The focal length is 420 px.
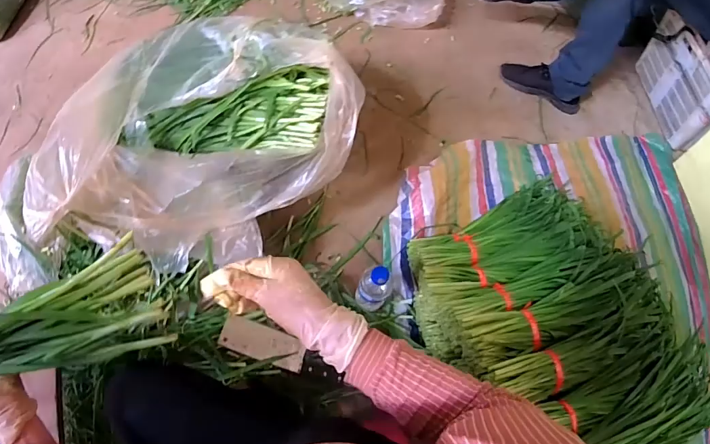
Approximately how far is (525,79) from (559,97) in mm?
122

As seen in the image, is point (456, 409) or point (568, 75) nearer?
point (456, 409)

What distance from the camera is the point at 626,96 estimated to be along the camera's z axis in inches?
49.05

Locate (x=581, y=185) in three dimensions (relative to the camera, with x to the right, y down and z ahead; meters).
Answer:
(0.651, -0.086, 1.064)

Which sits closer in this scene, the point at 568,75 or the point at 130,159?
the point at 130,159

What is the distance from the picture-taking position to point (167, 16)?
1215 mm

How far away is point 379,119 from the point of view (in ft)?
3.620

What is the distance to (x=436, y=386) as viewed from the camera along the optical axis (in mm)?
374

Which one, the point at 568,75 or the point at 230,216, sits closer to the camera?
the point at 230,216

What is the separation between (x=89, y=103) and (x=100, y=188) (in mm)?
170

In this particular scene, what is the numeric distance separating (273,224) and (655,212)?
3.685 feet

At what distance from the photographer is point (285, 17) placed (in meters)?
1.267

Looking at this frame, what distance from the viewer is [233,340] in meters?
0.781

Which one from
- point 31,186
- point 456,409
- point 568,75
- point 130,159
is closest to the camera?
point 456,409

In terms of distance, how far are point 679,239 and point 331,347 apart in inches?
47.05

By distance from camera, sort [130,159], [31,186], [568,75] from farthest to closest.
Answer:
[568,75] → [130,159] → [31,186]

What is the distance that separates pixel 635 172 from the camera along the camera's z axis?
3.637 feet

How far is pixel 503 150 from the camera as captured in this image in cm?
106.7

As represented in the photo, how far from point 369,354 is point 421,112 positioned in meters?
0.873

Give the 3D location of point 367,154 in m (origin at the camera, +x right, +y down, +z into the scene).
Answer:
(0.033, -0.174, 1.061)

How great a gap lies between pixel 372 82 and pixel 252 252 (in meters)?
0.648

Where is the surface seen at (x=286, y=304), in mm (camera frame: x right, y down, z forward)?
(-64, 80, 390)

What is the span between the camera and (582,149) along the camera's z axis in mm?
1103
